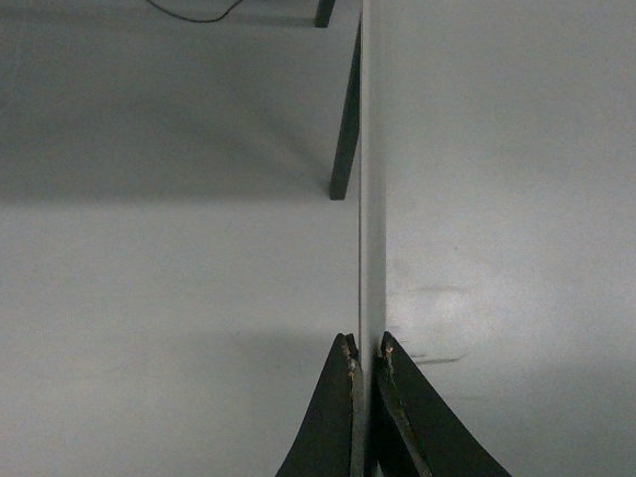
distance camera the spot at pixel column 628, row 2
Estimated at 15.8 cm.

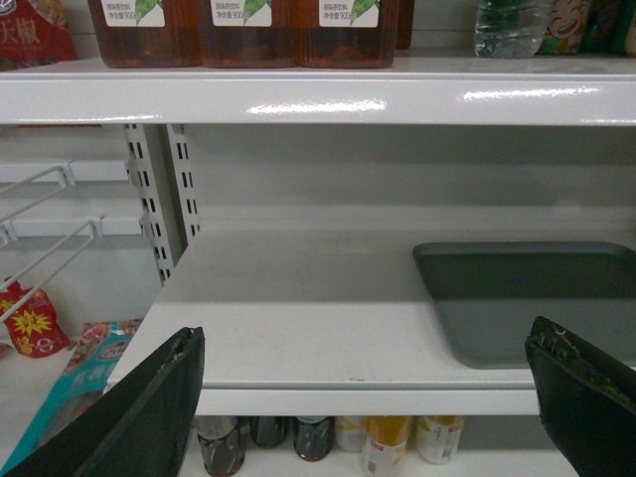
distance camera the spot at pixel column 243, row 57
Estimated at 28.3 cm.

